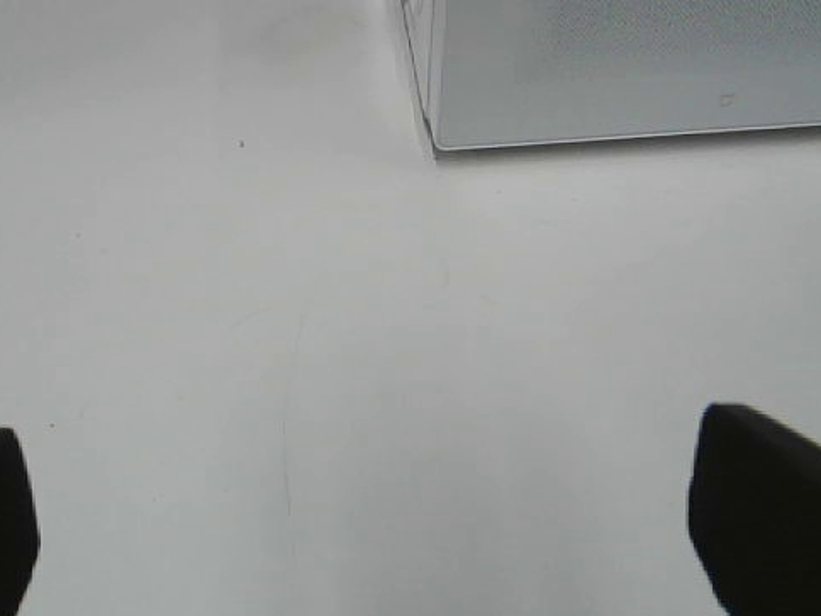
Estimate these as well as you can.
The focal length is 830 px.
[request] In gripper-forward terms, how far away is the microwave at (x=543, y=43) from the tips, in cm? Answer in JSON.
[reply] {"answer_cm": 39.4}
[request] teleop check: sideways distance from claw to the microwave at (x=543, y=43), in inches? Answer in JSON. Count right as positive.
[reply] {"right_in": 4.2}
